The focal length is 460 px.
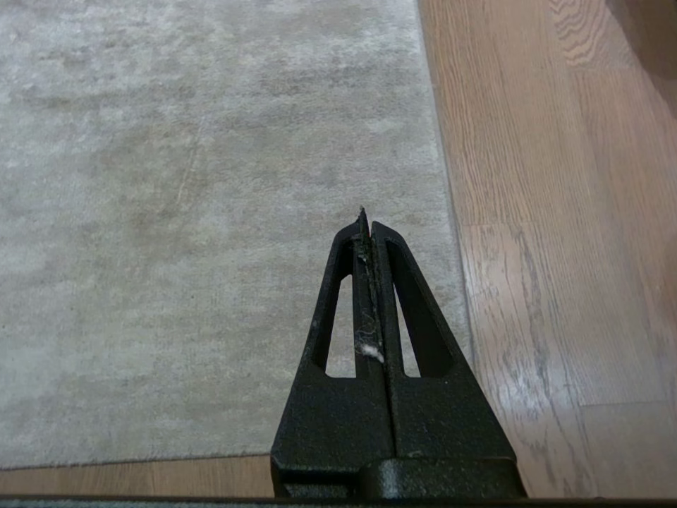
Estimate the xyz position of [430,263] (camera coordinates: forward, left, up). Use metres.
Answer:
(0.740, -0.146, -0.016)

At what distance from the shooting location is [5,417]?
68.1 cm

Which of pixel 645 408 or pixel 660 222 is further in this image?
pixel 660 222

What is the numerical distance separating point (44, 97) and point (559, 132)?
38.94 inches

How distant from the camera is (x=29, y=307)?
739mm

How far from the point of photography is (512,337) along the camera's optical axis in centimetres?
71.1

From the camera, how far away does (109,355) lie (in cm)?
70.8

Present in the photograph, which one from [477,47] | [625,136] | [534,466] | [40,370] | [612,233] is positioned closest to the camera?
[534,466]

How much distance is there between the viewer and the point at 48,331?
72.4cm

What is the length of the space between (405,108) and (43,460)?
83.3 cm

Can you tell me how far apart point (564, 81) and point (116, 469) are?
1.025m

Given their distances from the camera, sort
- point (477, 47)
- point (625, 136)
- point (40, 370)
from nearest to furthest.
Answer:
point (40, 370) → point (625, 136) → point (477, 47)

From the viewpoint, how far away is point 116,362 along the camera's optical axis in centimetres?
70.4

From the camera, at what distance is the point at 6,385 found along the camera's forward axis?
69.7 cm

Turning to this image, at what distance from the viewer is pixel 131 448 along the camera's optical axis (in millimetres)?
660

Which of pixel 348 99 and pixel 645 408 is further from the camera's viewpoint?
pixel 348 99

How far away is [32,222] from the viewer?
2.598 feet

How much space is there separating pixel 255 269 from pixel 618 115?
0.721m

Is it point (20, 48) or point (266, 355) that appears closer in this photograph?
point (266, 355)

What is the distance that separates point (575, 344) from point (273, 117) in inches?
25.44

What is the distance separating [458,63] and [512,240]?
1.259 feet

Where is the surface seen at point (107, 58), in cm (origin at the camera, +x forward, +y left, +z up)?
(92.2, 47.2, 39.9)

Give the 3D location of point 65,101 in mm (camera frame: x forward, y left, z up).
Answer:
(884, 537, 300)
